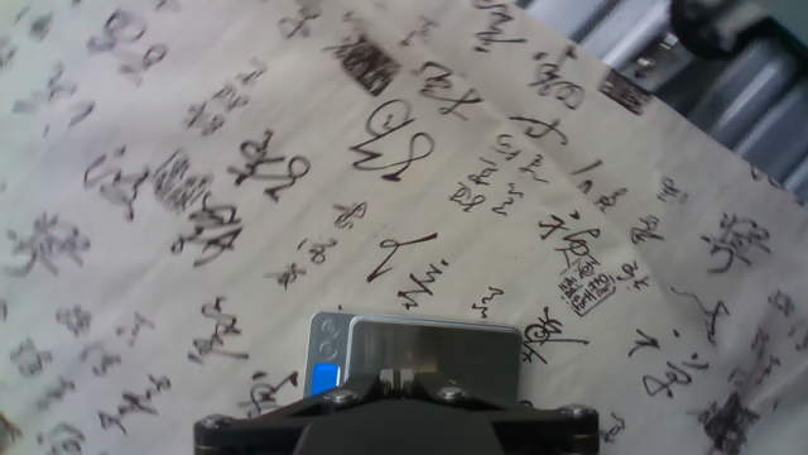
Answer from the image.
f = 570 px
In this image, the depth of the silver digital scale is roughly 336 mm.
